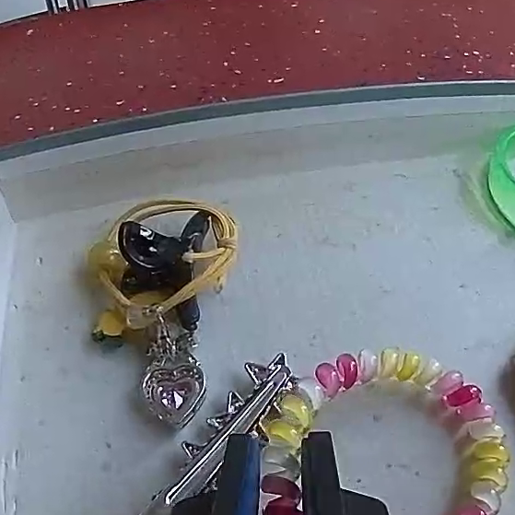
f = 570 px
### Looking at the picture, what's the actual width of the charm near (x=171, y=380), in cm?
My estimate is 2 centimetres.

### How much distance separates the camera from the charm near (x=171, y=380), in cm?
Roughly 16 centimetres.

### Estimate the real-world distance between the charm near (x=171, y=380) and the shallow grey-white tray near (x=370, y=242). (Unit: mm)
Roughly 82 millimetres.

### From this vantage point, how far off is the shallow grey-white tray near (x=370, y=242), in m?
Maybe 0.19 metres.

